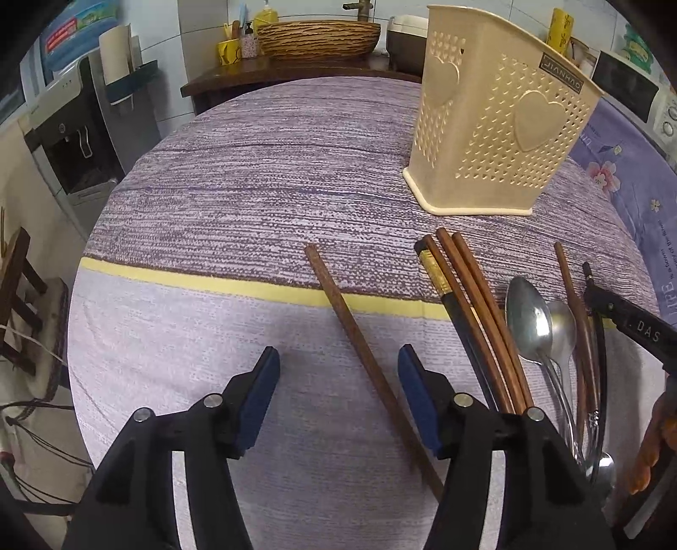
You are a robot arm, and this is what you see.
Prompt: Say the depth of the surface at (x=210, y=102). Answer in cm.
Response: 57.4 centimetres

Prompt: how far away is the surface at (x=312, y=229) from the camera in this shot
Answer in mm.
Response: 173 millimetres

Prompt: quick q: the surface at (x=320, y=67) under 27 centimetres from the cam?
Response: nope

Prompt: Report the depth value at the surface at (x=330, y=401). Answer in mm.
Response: 117 millimetres

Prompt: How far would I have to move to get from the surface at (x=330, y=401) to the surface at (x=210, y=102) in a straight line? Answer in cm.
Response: 85.6 centimetres

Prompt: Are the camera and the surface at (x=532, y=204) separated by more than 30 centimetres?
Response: nope

